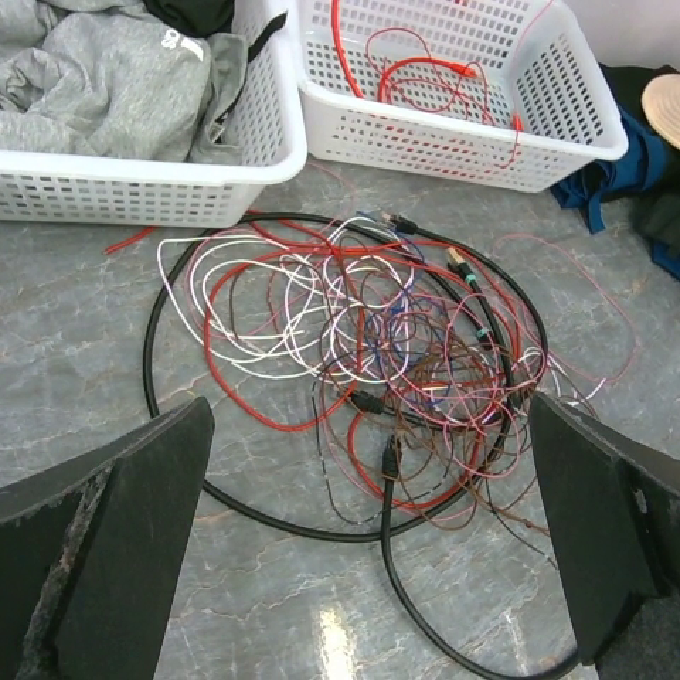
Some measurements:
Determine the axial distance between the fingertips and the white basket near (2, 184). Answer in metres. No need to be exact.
0.22 metres forward.
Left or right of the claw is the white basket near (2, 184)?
Should be left.
